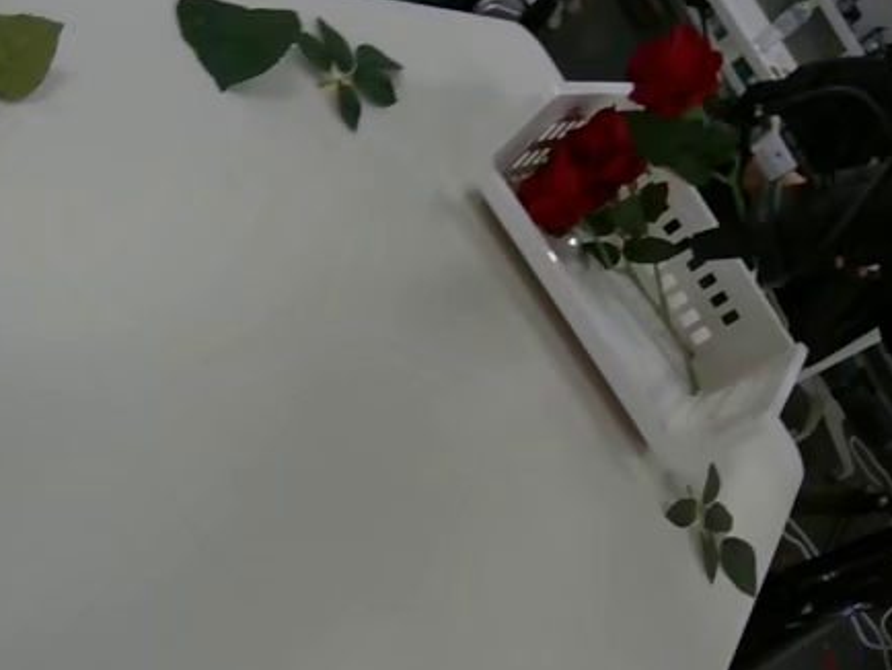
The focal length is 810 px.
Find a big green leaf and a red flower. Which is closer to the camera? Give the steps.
Big green leaf: pixel (11, 56), depth ≈ 43.4 cm
Red flower: pixel (689, 62), depth ≈ 58.1 cm
Compare the depths: 43.4 < 58.1
Closer: big green leaf
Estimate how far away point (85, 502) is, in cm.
37.2
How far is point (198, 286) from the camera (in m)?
0.479
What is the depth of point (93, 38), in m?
0.507
